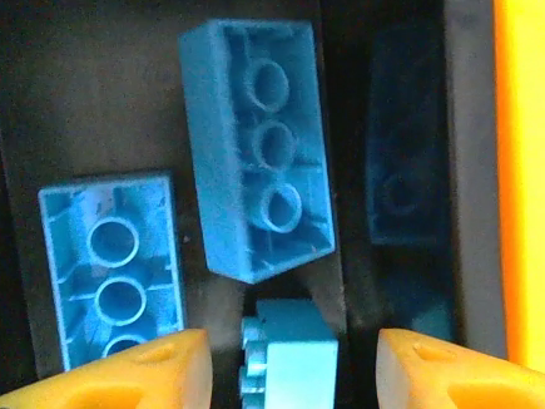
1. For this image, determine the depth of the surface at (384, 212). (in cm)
12
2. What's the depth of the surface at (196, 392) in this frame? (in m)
0.08
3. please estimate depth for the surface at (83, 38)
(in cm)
14
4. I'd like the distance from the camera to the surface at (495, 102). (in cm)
8
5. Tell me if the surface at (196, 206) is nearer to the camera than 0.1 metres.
No
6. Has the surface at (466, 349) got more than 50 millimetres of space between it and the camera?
Yes
